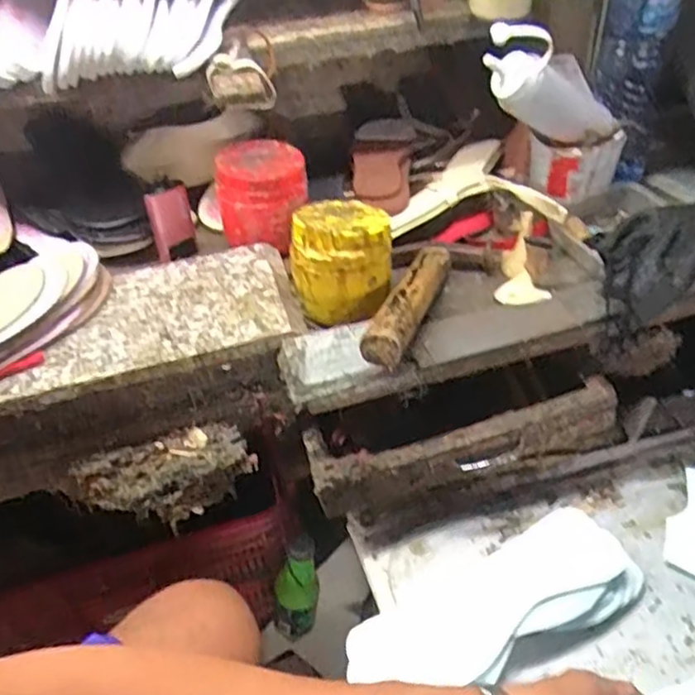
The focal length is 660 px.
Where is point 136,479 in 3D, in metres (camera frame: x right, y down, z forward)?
(-0.197, 0.124, 0.622)

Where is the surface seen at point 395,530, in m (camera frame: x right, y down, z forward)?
(0.047, 0.181, 0.654)

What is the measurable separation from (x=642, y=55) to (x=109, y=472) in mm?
686

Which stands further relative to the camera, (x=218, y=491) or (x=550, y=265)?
(x=550, y=265)

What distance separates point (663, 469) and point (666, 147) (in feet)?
1.266

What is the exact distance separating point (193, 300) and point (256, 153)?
184 mm

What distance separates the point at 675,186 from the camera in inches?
32.13

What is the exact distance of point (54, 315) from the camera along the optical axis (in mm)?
621

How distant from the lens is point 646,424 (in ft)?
2.404

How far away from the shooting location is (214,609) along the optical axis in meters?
0.545

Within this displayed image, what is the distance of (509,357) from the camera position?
2.012 feet

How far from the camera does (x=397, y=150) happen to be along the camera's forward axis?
867mm

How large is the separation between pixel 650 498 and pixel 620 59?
46.9 cm

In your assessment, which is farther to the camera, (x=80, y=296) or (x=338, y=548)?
(x=338, y=548)

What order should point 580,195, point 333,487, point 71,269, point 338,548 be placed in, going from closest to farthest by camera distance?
1. point 333,487
2. point 71,269
3. point 580,195
4. point 338,548

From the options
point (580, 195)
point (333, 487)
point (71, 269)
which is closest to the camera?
point (333, 487)

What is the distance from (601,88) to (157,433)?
0.618 metres

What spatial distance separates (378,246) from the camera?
0.610 metres

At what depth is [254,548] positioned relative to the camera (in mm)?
894

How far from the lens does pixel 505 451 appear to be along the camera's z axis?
0.628 metres

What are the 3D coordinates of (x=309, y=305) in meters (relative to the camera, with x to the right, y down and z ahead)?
(-0.037, -0.041, 0.646)

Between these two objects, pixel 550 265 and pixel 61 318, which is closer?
pixel 61 318

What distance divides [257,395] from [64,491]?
0.665 ft
